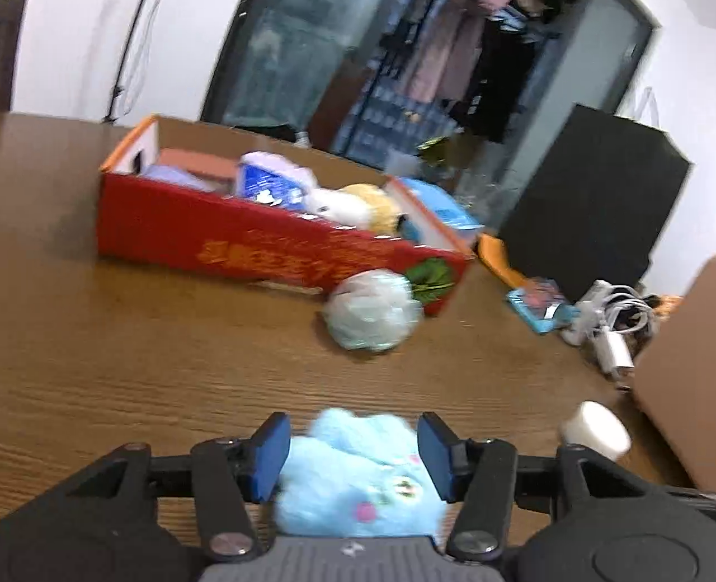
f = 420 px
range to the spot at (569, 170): 629 mm
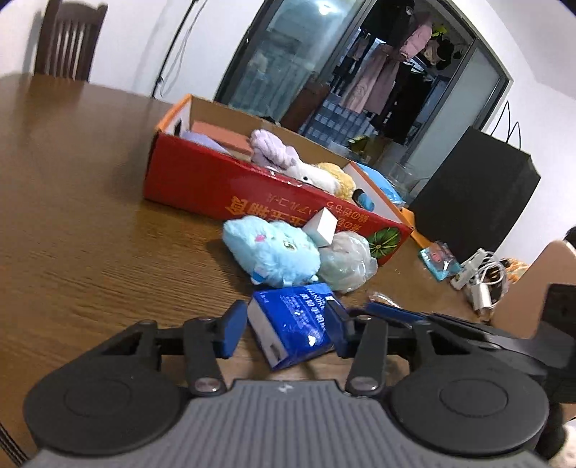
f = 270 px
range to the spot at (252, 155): 395 mm
